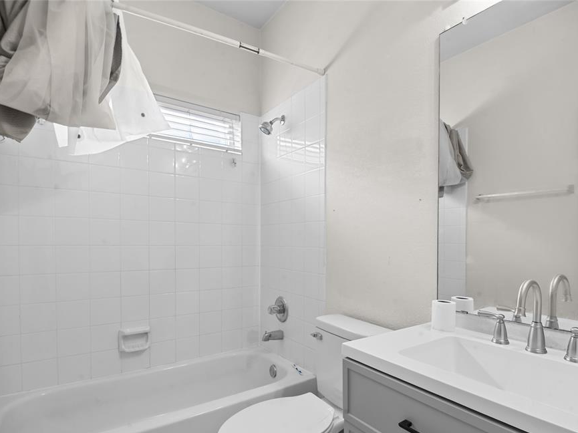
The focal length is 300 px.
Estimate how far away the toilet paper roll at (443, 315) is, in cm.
107.0
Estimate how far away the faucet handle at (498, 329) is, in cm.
96.8
